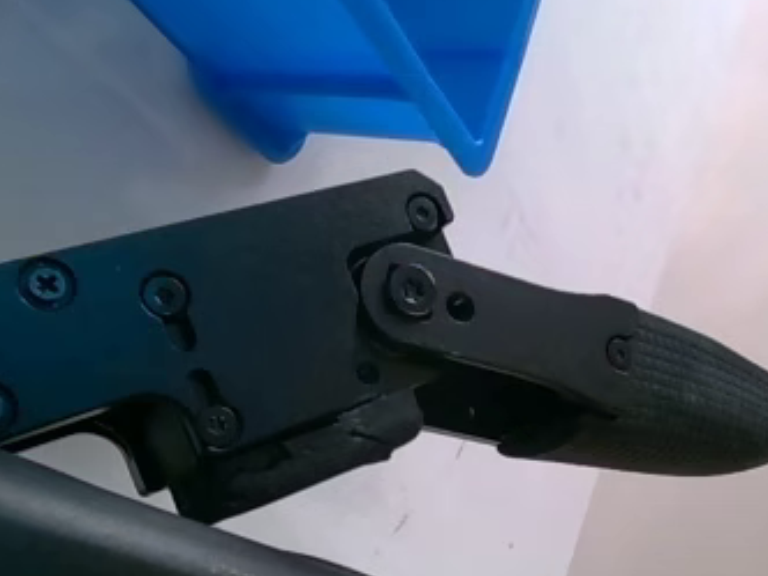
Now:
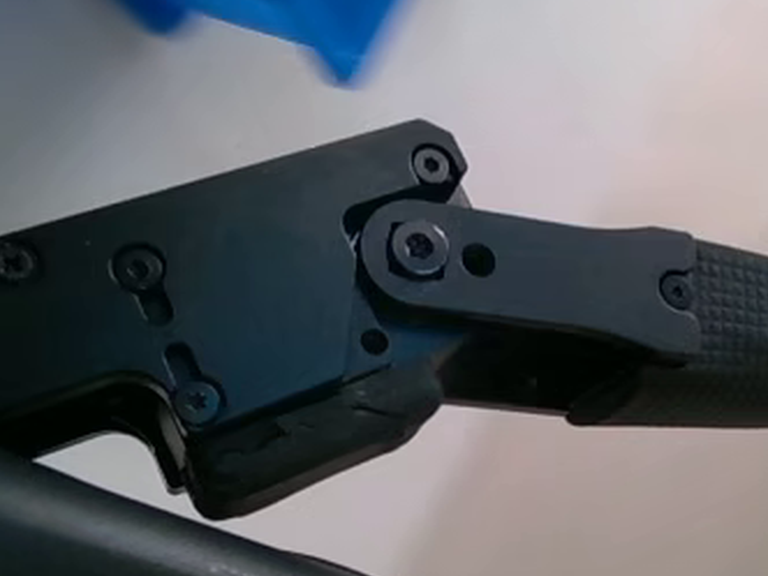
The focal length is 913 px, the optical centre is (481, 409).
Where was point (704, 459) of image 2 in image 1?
out of view
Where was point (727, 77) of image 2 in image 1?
[764, 109]
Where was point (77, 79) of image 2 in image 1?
[194, 200]
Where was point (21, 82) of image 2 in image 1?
[146, 210]
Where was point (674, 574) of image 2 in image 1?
out of view
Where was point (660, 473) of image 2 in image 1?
out of view
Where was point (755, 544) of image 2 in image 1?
out of view
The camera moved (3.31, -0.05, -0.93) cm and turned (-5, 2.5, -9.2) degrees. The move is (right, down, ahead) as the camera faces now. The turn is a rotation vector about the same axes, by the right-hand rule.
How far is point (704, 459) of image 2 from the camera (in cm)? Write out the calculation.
In image 1: out of view, so can't triangulate
Estimated depth ≈ 55.6 cm
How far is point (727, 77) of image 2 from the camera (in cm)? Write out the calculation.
In image 1: (764, 109)
Lens distortion: small
Without the rotation = (764, 109) rotated by (5, -2.5, 9.2) degrees = (780, 71)
Parallax in x = 780 − 727 = 53 px
Pixels from centre = 780 − 481 = 299 px
Depth = (focal length × move right − pixels from centre × move ahead) / parallax = (913 × 3.31 − 299 × (-0.93)) / 53 = (3022.03 − (-278.07)) / 53 = 3300.1 / 53 = 62.3 cm
